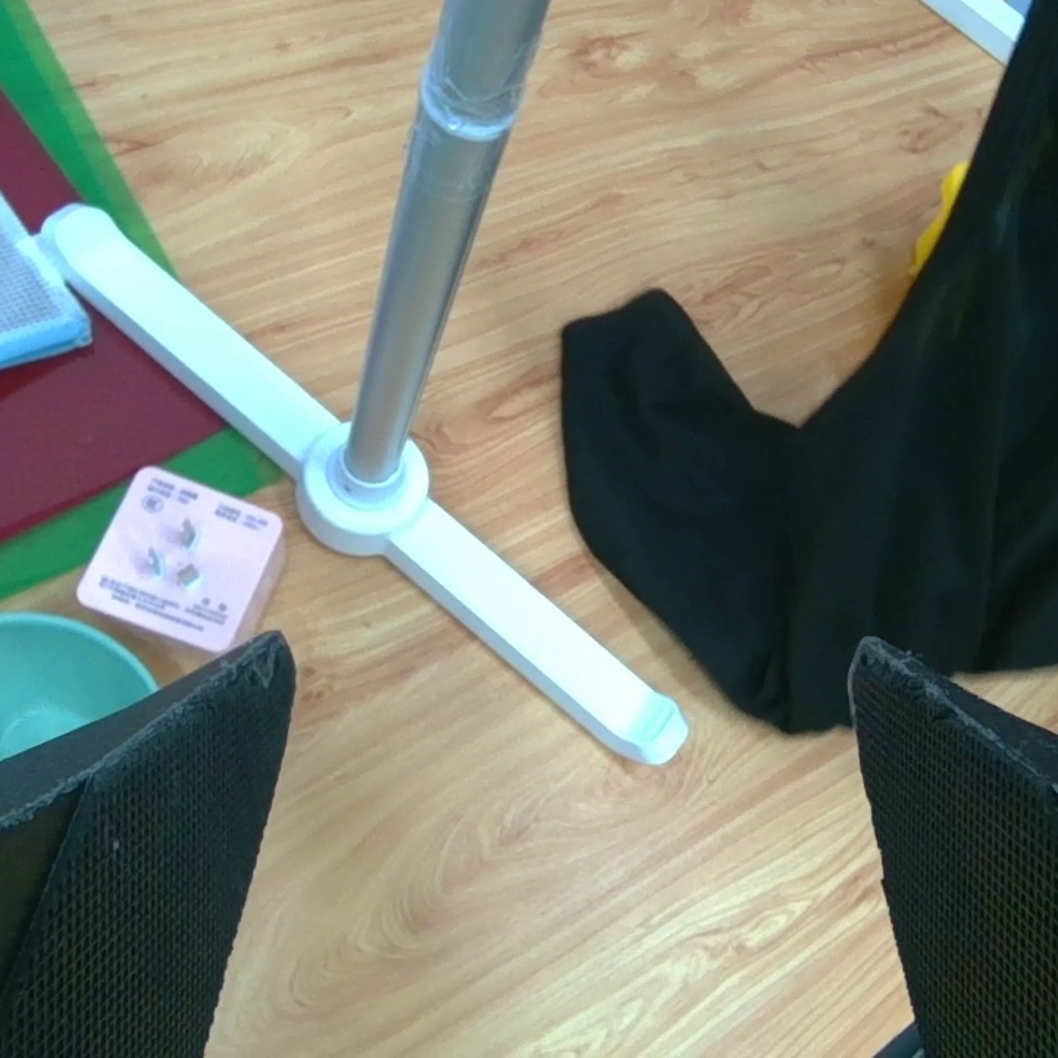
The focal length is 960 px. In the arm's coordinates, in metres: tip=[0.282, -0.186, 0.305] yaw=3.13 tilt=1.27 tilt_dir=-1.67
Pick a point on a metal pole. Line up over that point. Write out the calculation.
Metal pole: at (466, 93)
Going straight down, the gripper lands at: (398, 826)
Error right in the picture ≈ -0.020 m (as if seen from straight overhead; perspective puts the point's pixel right of the landing spot)
Error up in the picture ≈ 0.135 m
Picture right, in the arm's axes = (cos(yaw), sin(yaw)) = (cos(3.13), sin(3.13)) = (-1.000, 0.012)
Picture up, in the arm's axes = (-sin(yaw), cos(yaw)) = (-0.012, -1.000)
Move = error right × picture right + error up × picture up = -0.020 × (-1.000, 0.012) + 0.135 × (-0.012, -1.000) = (0.018, -0.135) m
Goal = tip + move = (0.282, -0.186) + (0.018, -0.135) = (0.300, -0.321) m
Distance to move = √(0.018² + (-0.135)²) = 0.136 m
Lined up to begin with (within 0.02 m)? 0.136 ≥ 0.02, so no
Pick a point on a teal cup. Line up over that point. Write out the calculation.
Teal cup: at (15, 678)
Going straight down, the gripper lands at: (398, 826)
Error right in the picture ≈ -0.155 m
Error up in the picture ≈ 0.047 m
Picture right, in the arm's axes = (cos(yaw), sin(yaw)) = (cos(3.13), sin(3.13)) = (-1.000, 0.012)
Picture up, in the arm's axes = (-sin(yaw), cos(yaw)) = (-0.012, -1.000)
Move = error right × picture right + error up × picture up = -0.155 × (-1.000, 0.012) + 0.047 × (-0.012, -1.000) = (0.154, -0.049) m
Goal = tip + move = (0.282, -0.186) + (0.154, -0.049) = (0.436, -0.235) m
Distance to move = √(0.154² + (-0.049)²) = 0.162 m
Lined up to begin with (within 0.02 m)? 0.162 ≥ 0.02, so no
